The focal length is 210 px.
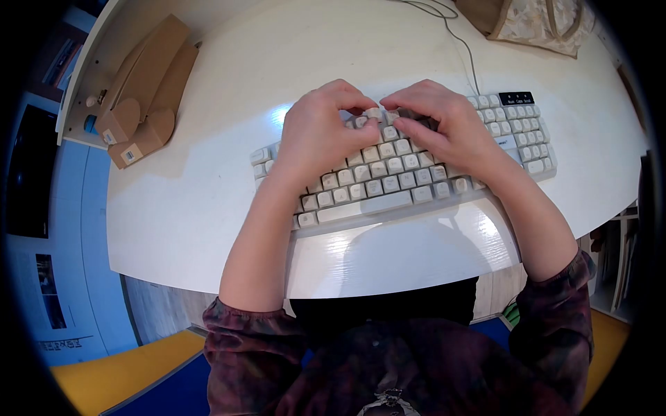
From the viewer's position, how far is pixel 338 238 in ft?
0.841

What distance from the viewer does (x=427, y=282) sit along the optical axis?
0.223 meters

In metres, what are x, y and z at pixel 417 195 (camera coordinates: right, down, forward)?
(0.095, -0.009, 0.214)

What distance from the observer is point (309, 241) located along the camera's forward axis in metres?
0.265

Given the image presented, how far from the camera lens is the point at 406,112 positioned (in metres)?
0.226

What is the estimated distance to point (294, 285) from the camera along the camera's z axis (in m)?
0.265

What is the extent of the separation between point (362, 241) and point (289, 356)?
0.564 feet

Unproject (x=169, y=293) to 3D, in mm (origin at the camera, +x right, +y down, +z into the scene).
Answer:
(-1393, 782, 1356)

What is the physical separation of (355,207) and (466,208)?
0.136 meters

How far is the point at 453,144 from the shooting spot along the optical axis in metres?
0.166

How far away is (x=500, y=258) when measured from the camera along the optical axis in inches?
7.78

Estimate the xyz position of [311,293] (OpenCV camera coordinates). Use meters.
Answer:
(-0.022, 0.116, 0.259)

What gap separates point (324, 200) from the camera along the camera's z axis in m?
0.242

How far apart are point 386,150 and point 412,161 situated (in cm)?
3.1

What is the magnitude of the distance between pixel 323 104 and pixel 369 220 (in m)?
0.134

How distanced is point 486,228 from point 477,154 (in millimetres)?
105

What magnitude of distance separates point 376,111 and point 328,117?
0.073 m

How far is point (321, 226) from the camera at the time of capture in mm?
247
